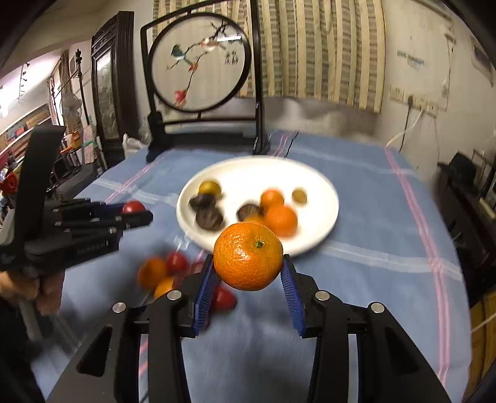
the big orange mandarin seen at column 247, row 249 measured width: 40 mm
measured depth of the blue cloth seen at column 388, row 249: 227 mm
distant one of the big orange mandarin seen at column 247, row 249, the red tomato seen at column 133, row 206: The red tomato
